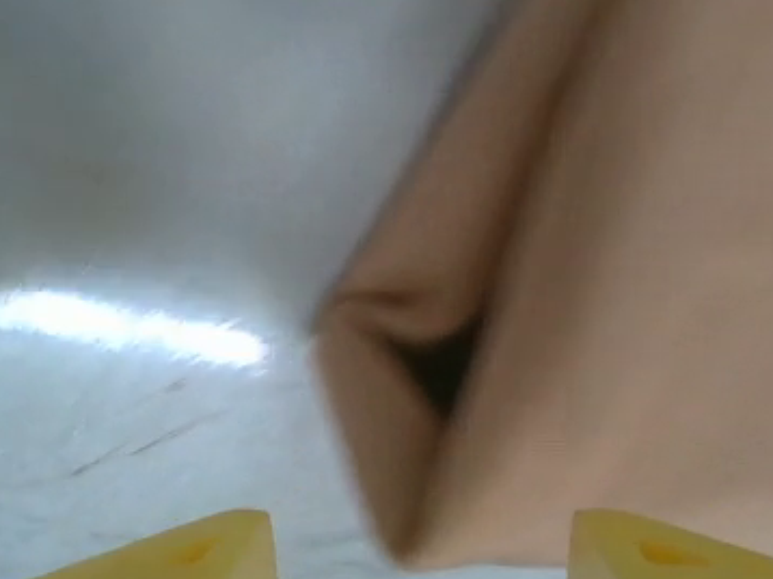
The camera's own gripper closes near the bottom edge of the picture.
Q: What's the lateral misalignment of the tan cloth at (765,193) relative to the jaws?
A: 6.3 centimeters to the right
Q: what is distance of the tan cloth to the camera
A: 15.3 centimeters
